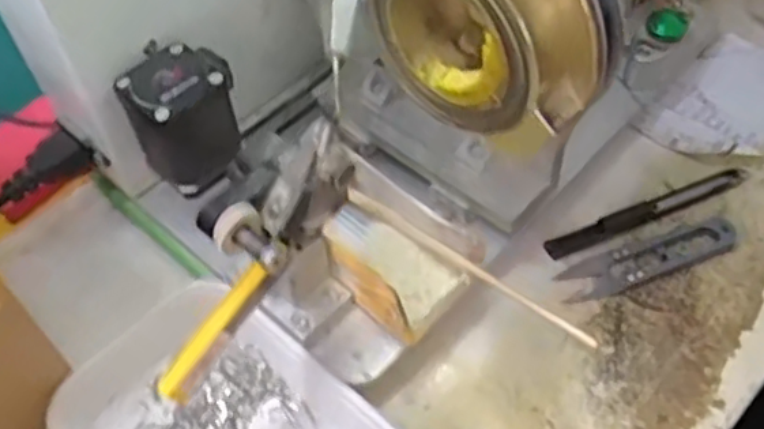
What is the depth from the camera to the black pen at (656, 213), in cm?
43.6
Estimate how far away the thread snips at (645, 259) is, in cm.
41.8
